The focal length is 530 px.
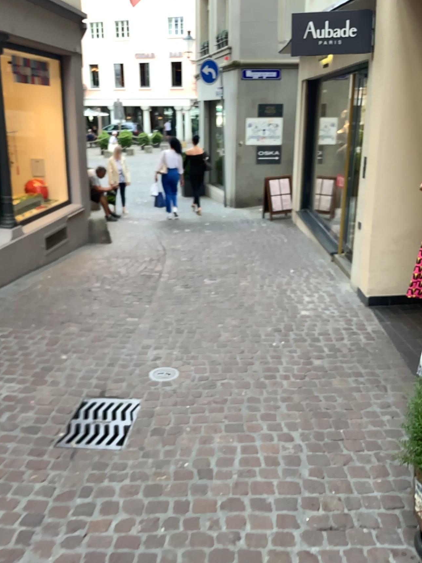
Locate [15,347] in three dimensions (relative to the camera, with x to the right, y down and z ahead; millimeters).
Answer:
(-1475, 499, 4030)

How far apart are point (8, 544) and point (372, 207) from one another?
3.81m

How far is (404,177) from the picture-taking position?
4626 mm

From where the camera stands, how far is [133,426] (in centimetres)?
303

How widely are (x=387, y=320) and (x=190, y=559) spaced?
312cm

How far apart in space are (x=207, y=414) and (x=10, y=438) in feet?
3.57

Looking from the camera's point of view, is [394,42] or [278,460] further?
[394,42]

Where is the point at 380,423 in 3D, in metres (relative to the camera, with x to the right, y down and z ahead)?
(0.93, 0.79, 2.96)

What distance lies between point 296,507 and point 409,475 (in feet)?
1.62

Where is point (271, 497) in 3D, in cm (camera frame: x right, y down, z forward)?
(27, 96, 238)

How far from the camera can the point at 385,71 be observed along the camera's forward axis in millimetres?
4400

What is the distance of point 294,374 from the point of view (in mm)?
3593

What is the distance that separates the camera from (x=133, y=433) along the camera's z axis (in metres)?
2.95

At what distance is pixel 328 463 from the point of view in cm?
262

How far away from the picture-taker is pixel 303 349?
3991mm

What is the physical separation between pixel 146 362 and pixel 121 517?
1628 millimetres

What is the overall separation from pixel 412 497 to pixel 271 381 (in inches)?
55.8

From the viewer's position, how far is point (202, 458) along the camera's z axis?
8.82ft

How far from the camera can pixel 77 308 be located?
16.3 feet
